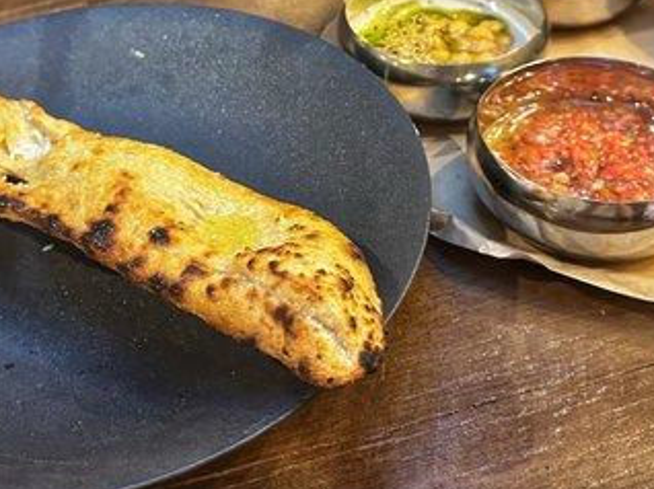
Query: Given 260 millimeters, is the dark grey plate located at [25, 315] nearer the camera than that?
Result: no
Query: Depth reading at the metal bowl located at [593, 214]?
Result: Estimated at 598 millimeters.
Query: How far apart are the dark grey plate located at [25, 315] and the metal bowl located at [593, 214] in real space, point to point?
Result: 209 millimeters or so.
